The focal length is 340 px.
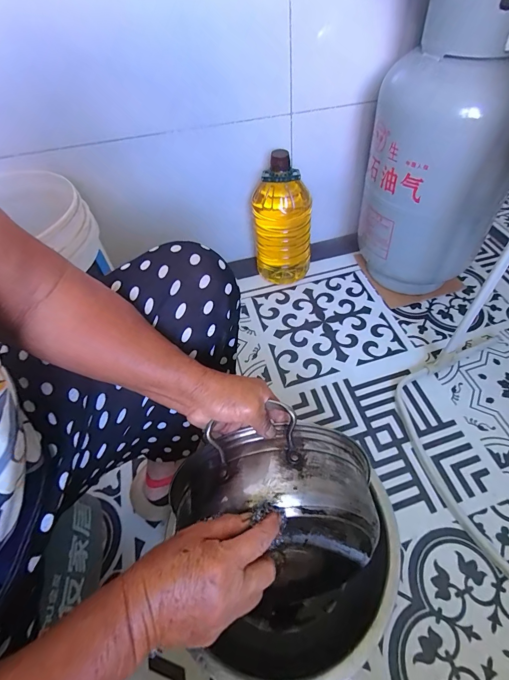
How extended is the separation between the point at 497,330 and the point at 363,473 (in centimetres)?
61.2

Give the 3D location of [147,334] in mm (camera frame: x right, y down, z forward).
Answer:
(-109, -8, 368)

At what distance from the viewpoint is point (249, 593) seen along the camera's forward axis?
0.29 m

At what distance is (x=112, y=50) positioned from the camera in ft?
2.16

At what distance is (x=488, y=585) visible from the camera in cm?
52.8

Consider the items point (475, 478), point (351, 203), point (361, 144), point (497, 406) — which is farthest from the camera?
point (351, 203)

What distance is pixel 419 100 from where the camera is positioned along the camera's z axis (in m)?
0.58

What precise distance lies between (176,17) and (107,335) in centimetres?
66.9

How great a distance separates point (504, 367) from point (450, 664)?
55.3 cm

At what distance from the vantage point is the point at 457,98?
0.55 meters

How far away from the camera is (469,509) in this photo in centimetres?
58.5

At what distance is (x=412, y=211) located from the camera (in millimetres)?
663

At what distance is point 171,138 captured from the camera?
748mm

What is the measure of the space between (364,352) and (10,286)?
700mm

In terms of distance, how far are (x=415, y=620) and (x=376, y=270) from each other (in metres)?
0.70

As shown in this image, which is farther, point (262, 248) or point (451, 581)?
point (262, 248)

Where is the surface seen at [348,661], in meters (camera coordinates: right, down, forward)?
(0.118, 0.390, 0.430)

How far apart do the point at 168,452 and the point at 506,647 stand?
56.9 cm

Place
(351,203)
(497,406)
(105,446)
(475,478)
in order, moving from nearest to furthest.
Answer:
(105,446) → (475,478) → (497,406) → (351,203)

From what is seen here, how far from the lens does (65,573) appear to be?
1.546 feet

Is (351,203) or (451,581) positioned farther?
(351,203)

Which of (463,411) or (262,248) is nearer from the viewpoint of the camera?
(463,411)

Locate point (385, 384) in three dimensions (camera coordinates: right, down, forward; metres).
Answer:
(0.302, 0.097, 0.746)
